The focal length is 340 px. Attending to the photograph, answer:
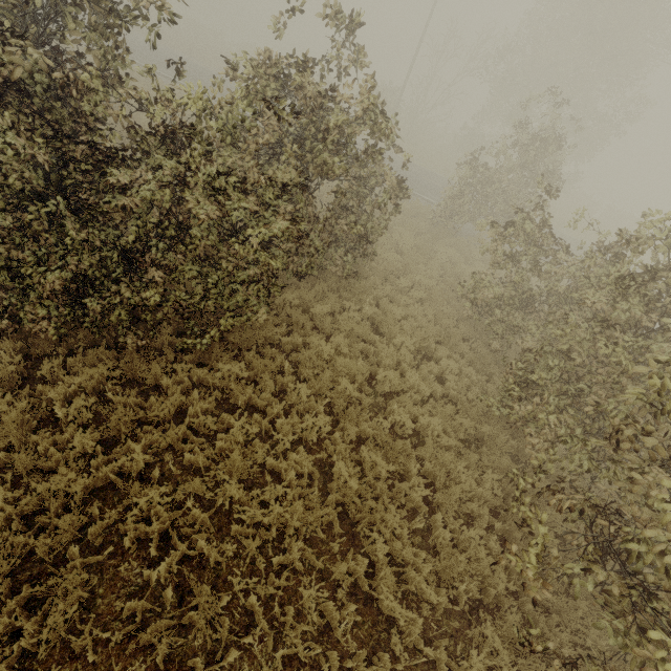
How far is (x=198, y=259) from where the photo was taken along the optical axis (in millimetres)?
6332

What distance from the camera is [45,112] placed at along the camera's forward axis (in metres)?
4.63

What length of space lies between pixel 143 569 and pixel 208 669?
1395mm

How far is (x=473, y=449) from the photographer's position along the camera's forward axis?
7.38 metres

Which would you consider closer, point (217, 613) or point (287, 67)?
point (217, 613)

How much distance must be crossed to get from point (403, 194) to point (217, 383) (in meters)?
6.56

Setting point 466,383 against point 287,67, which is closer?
point 287,67

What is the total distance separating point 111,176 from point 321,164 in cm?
328

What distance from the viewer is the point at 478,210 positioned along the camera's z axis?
50.6 feet

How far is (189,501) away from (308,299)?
211 inches

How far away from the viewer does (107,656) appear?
3691 mm

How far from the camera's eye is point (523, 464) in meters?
7.09

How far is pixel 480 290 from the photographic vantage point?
29.7ft

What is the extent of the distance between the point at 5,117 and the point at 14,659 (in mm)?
5901

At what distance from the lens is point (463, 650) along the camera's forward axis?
4.70 m

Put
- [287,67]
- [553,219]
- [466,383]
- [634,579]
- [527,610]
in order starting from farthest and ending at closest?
[553,219] → [466,383] → [287,67] → [527,610] → [634,579]

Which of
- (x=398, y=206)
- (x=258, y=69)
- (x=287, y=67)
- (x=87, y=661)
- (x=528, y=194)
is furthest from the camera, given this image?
(x=528, y=194)

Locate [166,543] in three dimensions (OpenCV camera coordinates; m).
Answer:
(-2.30, 2.83, 4.56)

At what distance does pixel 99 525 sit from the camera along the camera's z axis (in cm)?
434

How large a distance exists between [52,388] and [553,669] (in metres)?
8.20

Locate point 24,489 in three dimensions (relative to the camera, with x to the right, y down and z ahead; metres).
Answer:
(-4.19, 2.07, 4.53)

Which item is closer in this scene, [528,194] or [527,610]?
[527,610]

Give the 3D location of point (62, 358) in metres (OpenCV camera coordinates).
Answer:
(-4.62, 0.38, 5.68)
